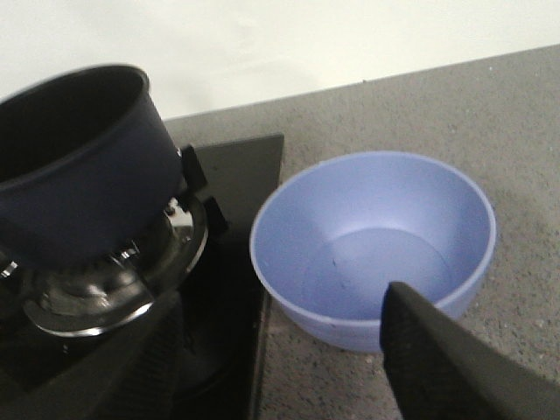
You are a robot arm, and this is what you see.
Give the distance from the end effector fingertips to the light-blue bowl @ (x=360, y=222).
Approximately 23.2 cm
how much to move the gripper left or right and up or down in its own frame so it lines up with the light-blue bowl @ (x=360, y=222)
Right by 6.4 cm, down by 6.5 cm
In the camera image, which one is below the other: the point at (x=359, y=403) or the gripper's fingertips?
The point at (x=359, y=403)
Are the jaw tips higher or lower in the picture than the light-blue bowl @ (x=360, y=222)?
Lower
